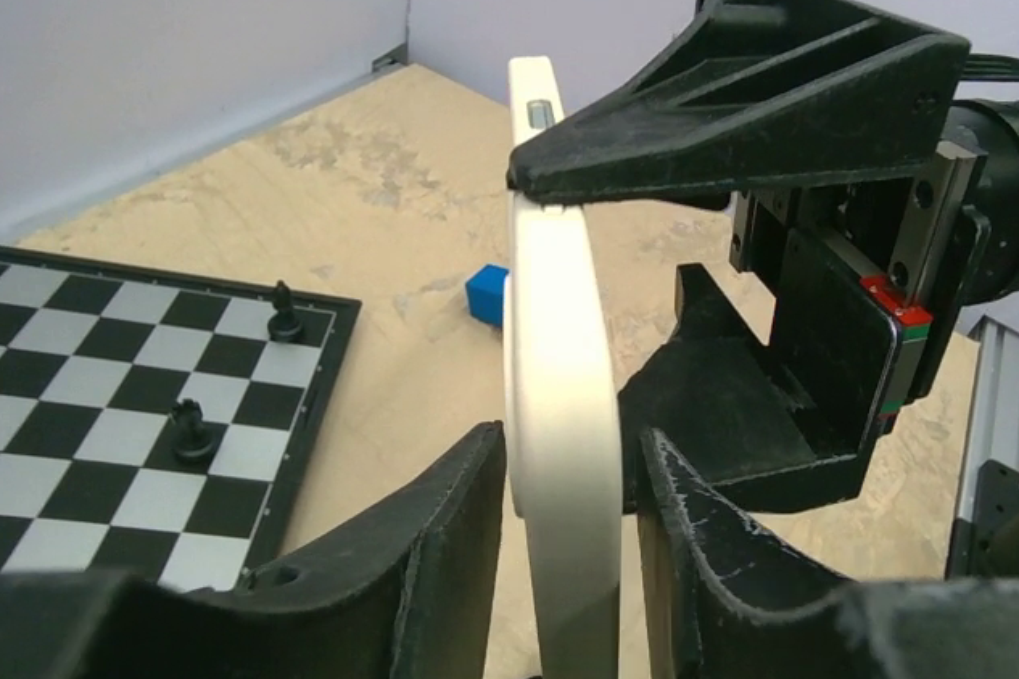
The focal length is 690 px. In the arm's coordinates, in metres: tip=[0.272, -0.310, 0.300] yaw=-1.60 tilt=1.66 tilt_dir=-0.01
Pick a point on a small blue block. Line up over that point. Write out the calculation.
Small blue block: pixel (488, 282)
Where the gripper would land: below the picture
Error right in the picture ~ -0.036 m
Error up in the picture ~ 0.325 m
Picture right, in the arm's axes = (cos(yaw), sin(yaw)) = (cos(-1.60), sin(-1.60)) = (-0.029, -1.000)
Picture up, in the arm's axes = (-sin(yaw), cos(yaw)) = (1.000, -0.029)
Move = error right * picture right + error up * picture up = -0.036 * (-0.029, -1.000) + 0.325 * (1.000, -0.029) = (0.326, 0.027) m
New position = tip + move = (0.272, -0.310) + (0.326, 0.027) = (0.598, -0.283) m
Distance to move = sqrt(0.326**2 + 0.027**2) = 0.327 m
Already lined up (within 0.02 m)? 0.327 >= 0.02, so no
